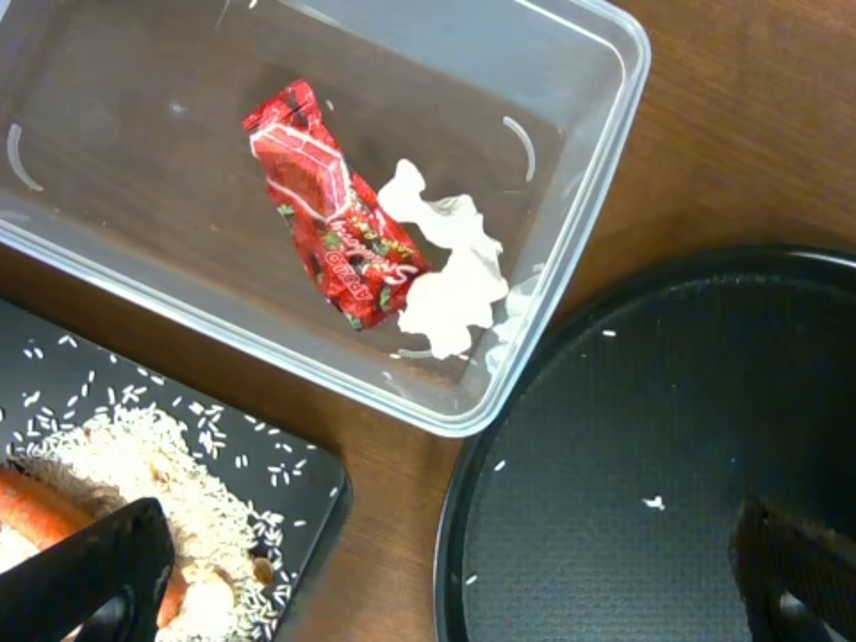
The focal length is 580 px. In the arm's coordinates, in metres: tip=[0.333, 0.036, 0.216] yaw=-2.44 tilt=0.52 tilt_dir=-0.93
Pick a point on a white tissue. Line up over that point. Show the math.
White tissue: at (452, 295)
Spot straight below the gripper: (440, 431)
Error right in the picture ~ 0.006 m
Error up in the picture ~ 0.061 m
Picture right, in the arm's axes = (cos(yaw), sin(yaw)) = (cos(-2.44), sin(-2.44)) = (-0.764, -0.645)
Picture up, in the arm's axes = (-sin(yaw), cos(yaw)) = (0.645, -0.764)
Move = error right * picture right + error up * picture up = 0.006 * (-0.764, -0.645) + 0.061 * (0.645, -0.764) = (0.035, -0.050) m
New position = tip + move = (0.333, 0.036) + (0.035, -0.050) = (0.368, -0.014) m
Length of the move = sqrt(0.035**2 + (-0.050)**2) = 0.061 m
Lined up already (within 0.02 m)? 0.061 >= 0.02, so no
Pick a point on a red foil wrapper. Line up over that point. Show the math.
Red foil wrapper: at (361, 257)
Spot straight below the gripper: (440, 431)
Error right in the picture ~ -0.043 m
Error up in the picture ~ 0.082 m
Picture right, in the arm's axes = (cos(yaw), sin(yaw)) = (cos(-2.44), sin(-2.44)) = (-0.764, -0.645)
Picture up, in the arm's axes = (-sin(yaw), cos(yaw)) = (0.645, -0.764)
Move = error right * picture right + error up * picture up = -0.043 * (-0.764, -0.645) + 0.082 * (0.645, -0.764) = (0.086, -0.035) m
New position = tip + move = (0.333, 0.036) + (0.086, -0.035) = (0.419, 0.001) m
Length of the move = sqrt(0.086**2 + (-0.035)**2) = 0.093 m
Lined up already (within 0.02 m)? 0.093 >= 0.02, so no
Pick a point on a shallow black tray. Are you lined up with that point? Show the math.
Shallow black tray: at (798, 382)
Spot straight below the gripper: (440, 431)
Error right in the picture ~ 0.203 m
Error up in the picture ~ 0.017 m
Picture right, in the arm's axes = (cos(yaw), sin(yaw)) = (cos(-2.44), sin(-2.44)) = (-0.764, -0.645)
Picture up, in the arm's axes = (-sin(yaw), cos(yaw)) = (0.645, -0.764)
Move = error right * picture right + error up * picture up = 0.203 * (-0.764, -0.645) + 0.017 * (0.645, -0.764) = (-0.144, -0.144) m
New position = tip + move = (0.333, 0.036) + (-0.144, -0.144) = (0.189, -0.108) m
Length of the move = sqrt((-0.144)**2 + (-0.144)**2) = 0.204 m
Lined up (within 0.02 m)? 0.204 >= 0.02, so no
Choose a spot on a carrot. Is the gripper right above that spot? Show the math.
Carrot: at (32, 509)
Spot straight below the gripper: (440, 431)
Error right in the picture ~ -0.204 m
Error up in the picture ~ -0.050 m
Picture right, in the arm's axes = (cos(yaw), sin(yaw)) = (cos(-2.44), sin(-2.44)) = (-0.764, -0.645)
Picture up, in the arm's axes = (-sin(yaw), cos(yaw)) = (0.645, -0.764)
Move = error right * picture right + error up * picture up = -0.204 * (-0.764, -0.645) + (-0.050) * (0.645, -0.764) = (0.124, 0.170) m
New position = tip + move = (0.333, 0.036) + (0.124, 0.170) = (0.457, 0.206) m
Length of the move = sqrt(0.124**2 + 0.170**2) = 0.210 m
Lined up (within 0.02 m)? 0.210 >= 0.02, so no
